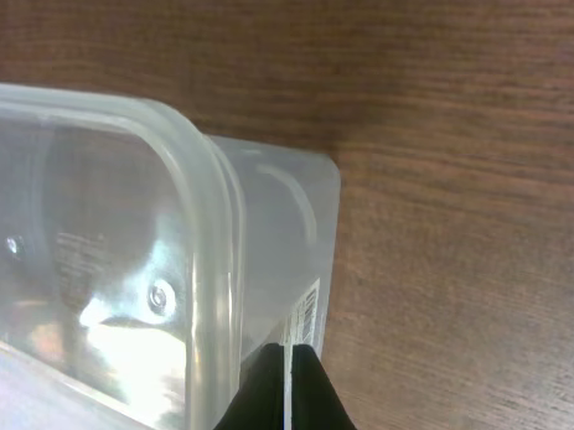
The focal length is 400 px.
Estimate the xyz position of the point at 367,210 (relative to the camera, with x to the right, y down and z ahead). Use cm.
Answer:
(3.1, -0.2, 15.3)

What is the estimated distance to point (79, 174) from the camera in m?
0.216

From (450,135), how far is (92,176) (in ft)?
0.577

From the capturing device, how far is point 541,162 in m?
0.127

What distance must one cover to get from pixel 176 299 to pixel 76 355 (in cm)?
9.7

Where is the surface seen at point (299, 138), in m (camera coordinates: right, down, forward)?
(0.005, -0.031, 0.161)

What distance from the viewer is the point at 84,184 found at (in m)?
0.216

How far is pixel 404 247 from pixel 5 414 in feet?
1.052

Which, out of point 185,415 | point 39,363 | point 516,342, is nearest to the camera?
point 516,342

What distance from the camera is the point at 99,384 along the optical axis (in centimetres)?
23.8

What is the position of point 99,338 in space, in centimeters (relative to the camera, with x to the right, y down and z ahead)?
(-10.8, 7.2, 23.1)

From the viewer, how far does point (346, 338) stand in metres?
0.165

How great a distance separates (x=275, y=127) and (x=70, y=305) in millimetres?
171

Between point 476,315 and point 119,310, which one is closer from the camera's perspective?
point 476,315

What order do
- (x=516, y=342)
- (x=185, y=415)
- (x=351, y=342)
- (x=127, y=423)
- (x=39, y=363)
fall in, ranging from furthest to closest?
(x=39, y=363)
(x=127, y=423)
(x=185, y=415)
(x=351, y=342)
(x=516, y=342)

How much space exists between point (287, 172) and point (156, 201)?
7.2cm

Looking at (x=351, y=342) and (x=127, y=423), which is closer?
(x=351, y=342)

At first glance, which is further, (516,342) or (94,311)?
(94,311)

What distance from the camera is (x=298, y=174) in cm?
16.0

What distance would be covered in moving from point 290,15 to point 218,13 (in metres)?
0.033

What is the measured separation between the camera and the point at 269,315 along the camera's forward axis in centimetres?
17.8

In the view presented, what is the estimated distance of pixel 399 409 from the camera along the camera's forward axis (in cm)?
16.0

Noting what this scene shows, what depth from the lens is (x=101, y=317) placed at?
0.227 meters
